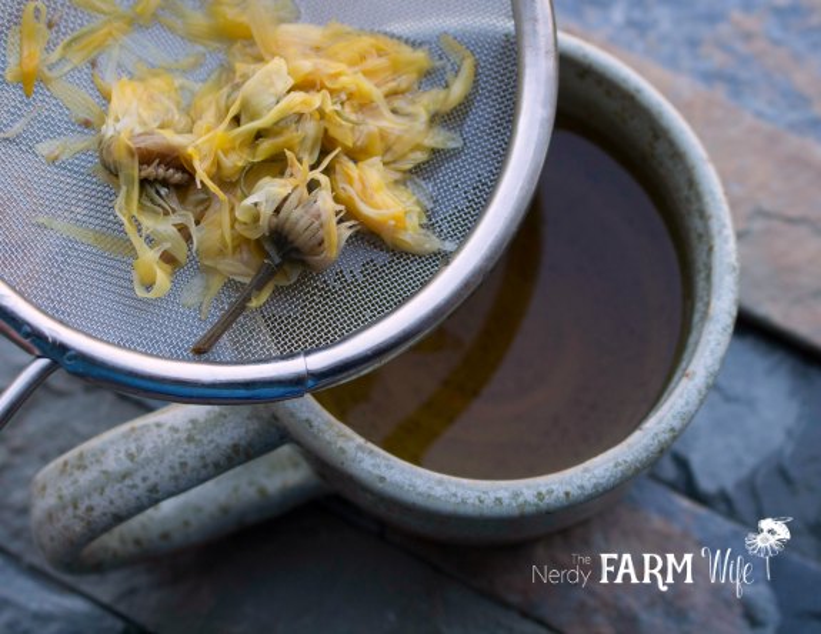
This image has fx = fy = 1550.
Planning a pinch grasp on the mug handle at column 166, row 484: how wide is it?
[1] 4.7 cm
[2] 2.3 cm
2

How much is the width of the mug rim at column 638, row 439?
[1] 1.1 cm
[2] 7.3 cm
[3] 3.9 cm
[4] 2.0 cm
2

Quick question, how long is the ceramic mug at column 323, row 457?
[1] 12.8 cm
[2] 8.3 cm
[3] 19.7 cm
1

